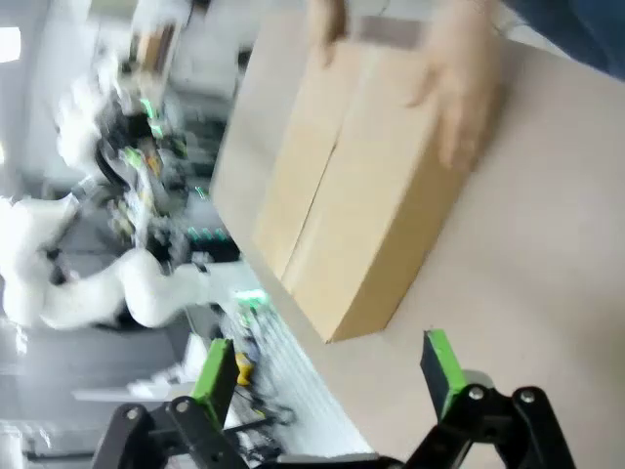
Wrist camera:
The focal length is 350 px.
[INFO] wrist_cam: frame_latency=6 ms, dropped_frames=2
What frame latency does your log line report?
The log reports a frame latency of 6 ms.
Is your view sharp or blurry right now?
Somewhat blurry.
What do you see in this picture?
A person's hands are at one end of a closed cardboard box on a table, with white robot arms and cluttered equipment in the background and my gripper's green-tipped fingers in front.
How far is point (489, 143) from where the picture was taken (cm)? Answer in JSON.
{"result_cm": 36.0}
What's the camera's distance to point (297, 398) (cm)? Answer in JSON.
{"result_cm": 84.6}
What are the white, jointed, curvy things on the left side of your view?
Robot arms.
What depth would a depth sensor at the camera report for the point at (361, 194) (cm)? Answer in JSON.
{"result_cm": 38.8}
